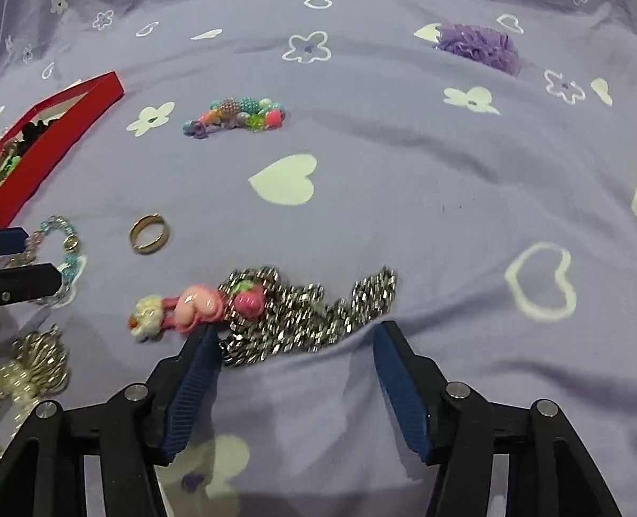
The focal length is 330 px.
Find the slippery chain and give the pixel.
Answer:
(308, 313)

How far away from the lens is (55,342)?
0.115m

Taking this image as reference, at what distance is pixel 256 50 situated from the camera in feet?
0.833

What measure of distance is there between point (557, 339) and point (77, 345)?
0.195 meters

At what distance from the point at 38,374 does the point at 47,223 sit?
0.404 feet

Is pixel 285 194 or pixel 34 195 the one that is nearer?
pixel 285 194

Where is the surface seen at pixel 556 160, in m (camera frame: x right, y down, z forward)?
(0.145, -0.056, 0.153)

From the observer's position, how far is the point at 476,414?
6.8 centimetres

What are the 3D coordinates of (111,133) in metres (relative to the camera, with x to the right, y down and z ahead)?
(-0.175, -0.106, 0.224)

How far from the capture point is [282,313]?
0.123 m

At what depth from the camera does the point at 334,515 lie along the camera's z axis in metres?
0.073

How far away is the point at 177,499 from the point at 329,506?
4.8 centimetres

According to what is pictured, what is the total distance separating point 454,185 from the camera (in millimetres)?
154

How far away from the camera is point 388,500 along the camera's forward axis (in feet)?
0.250

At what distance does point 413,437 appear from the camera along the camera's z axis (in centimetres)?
7.4

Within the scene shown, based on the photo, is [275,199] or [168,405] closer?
[168,405]

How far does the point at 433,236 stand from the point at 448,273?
0.066ft

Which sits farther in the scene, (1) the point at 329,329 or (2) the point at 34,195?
(2) the point at 34,195
